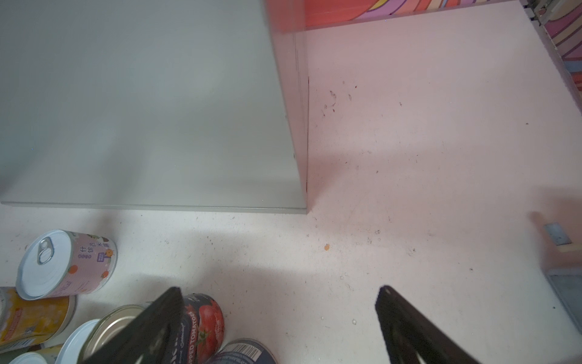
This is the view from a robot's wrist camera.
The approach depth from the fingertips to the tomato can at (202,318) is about 6.6 centimeters.
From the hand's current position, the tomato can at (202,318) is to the left.
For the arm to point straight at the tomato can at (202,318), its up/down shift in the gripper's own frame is 12.3 centimeters down.
